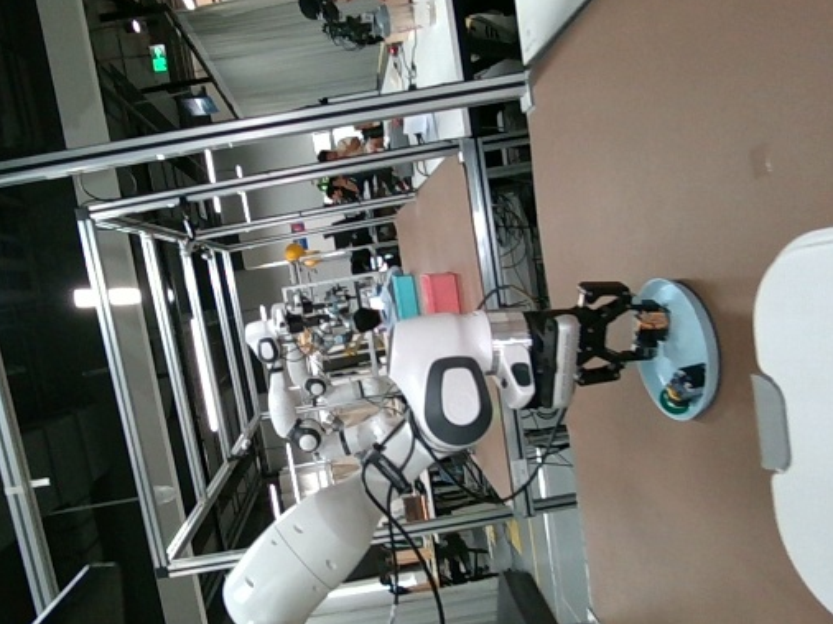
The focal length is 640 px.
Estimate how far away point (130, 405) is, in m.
2.01
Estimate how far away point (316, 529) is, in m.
0.71
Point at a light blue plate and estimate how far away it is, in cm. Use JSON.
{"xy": [690, 344], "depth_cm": 76.2}
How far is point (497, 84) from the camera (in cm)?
124.3
